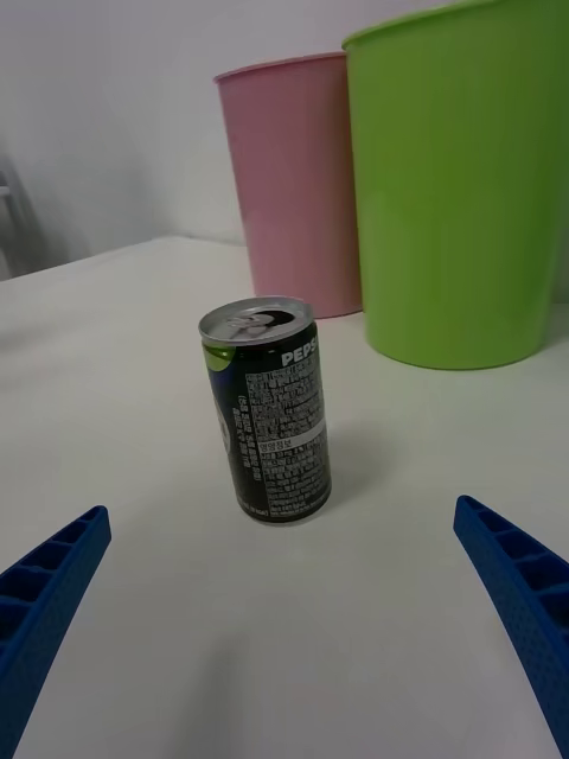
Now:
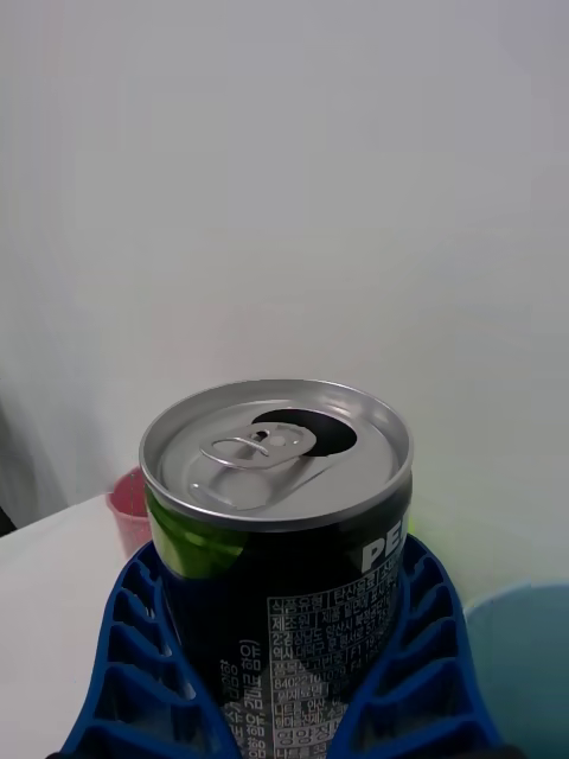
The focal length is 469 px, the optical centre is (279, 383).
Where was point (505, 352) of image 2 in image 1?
out of view
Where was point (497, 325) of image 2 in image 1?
out of view
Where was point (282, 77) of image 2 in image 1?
out of view
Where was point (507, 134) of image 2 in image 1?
out of view
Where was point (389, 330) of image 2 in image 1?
out of view
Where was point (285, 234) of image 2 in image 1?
out of view
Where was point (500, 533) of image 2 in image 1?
out of view
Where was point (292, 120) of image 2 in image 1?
out of view
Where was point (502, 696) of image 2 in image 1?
out of view
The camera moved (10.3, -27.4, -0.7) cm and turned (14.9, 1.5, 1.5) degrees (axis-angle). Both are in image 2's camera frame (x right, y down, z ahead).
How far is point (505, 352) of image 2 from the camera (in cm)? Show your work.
Same point in image 1: out of view, so can't triangulate
Depth by eye ~ 31.7 cm
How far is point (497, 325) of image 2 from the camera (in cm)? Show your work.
Same point in image 1: out of view, so can't triangulate
Depth by eye ~ 31.6 cm
